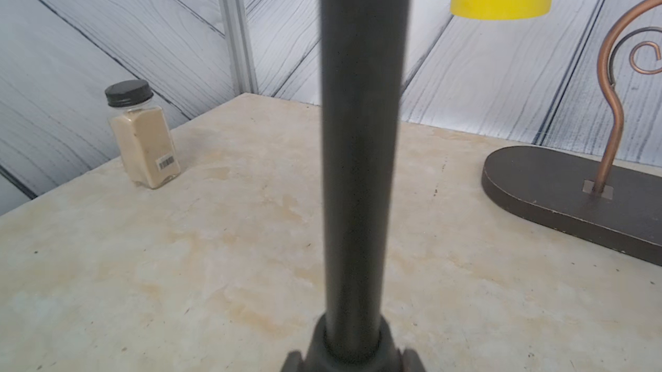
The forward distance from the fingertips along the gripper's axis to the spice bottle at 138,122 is 0.28 metres.
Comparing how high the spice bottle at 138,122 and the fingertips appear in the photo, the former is higher.
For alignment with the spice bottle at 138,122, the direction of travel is left.
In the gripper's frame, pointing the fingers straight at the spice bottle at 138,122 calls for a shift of 0.23 metres to the left and 0.04 metres down.
